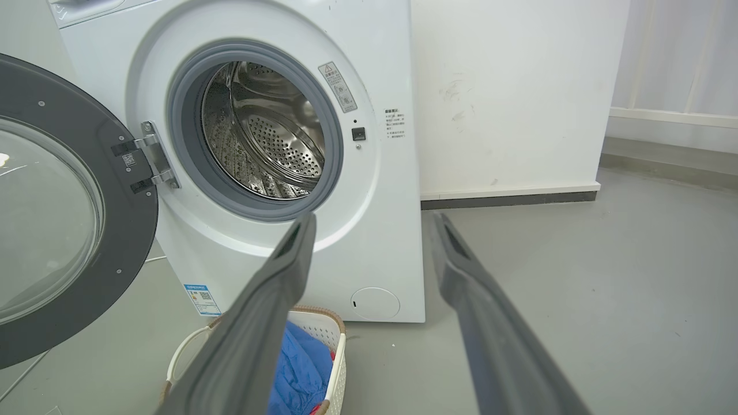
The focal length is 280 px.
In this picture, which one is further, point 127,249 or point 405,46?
point 127,249

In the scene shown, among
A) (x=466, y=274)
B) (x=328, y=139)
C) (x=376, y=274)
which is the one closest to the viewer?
(x=466, y=274)

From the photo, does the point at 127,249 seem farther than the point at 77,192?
Yes

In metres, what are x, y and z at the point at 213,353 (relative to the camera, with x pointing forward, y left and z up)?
(0.060, 0.032, -0.032)

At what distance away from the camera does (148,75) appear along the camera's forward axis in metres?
0.50

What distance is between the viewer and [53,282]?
438 mm

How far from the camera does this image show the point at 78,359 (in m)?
0.73

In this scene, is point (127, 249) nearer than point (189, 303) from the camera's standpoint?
Yes

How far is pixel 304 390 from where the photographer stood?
0.51 meters

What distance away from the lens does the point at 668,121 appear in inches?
47.35

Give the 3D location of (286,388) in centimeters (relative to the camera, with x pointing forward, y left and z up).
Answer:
(50.4, 14.3, -33.1)

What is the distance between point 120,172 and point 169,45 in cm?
23.8

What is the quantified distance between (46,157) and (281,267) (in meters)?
0.56

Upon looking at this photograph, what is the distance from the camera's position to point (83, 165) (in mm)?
449

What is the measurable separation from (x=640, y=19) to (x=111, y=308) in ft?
7.51

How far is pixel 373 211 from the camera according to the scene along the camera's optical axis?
1.749 ft

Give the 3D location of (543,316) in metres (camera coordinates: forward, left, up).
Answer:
(0.667, -0.422, -0.270)

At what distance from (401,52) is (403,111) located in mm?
81

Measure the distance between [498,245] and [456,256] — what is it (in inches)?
36.89

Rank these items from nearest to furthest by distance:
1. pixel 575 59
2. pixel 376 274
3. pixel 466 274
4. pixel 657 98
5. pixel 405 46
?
pixel 466 274
pixel 405 46
pixel 376 274
pixel 575 59
pixel 657 98

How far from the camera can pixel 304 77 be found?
456 mm

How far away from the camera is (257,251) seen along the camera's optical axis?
0.63 metres

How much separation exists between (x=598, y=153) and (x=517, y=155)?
27.9cm
